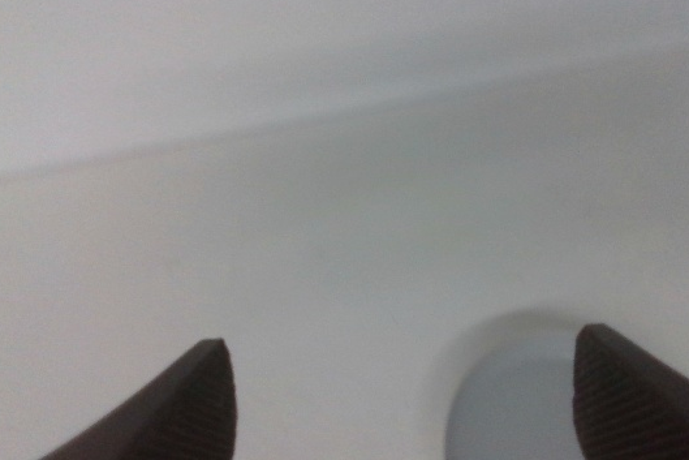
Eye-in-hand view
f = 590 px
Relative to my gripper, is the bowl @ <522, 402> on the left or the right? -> right
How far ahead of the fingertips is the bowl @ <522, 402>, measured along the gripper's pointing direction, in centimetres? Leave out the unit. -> 25.6
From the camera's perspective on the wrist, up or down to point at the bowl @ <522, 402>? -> down
